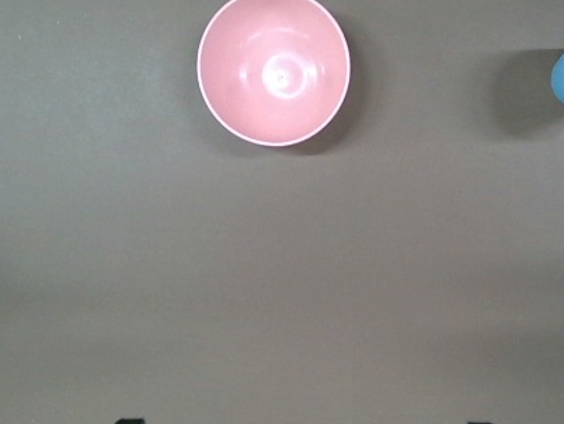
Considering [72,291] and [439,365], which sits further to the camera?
[72,291]

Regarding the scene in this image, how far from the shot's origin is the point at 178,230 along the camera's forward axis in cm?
56.9

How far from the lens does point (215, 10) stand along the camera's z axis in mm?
542

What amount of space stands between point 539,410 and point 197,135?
448 millimetres

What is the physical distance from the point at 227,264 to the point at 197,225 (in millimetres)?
51

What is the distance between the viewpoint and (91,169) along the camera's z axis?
0.578 meters

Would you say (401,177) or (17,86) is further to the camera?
(17,86)

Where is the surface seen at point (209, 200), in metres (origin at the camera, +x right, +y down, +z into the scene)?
(-0.071, -0.011, 0.560)

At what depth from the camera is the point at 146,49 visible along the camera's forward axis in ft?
1.827

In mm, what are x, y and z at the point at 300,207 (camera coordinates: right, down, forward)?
(20, -4, 545)

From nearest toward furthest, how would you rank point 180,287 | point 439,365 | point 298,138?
point 298,138
point 439,365
point 180,287

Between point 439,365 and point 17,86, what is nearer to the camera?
point 439,365

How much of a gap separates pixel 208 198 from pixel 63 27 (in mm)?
219

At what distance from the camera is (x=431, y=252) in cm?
52.7

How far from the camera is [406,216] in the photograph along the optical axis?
1.734 ft

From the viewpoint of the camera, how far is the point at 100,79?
56.8cm

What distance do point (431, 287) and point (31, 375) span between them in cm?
44.0

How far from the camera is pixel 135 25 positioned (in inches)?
21.90

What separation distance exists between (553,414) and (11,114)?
0.633 metres

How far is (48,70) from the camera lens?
576 millimetres

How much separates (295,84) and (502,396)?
37.7 cm

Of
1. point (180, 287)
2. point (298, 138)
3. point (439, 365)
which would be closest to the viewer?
point (298, 138)

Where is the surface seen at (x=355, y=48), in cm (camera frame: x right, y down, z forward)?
(7.1, -15.6, 52.2)
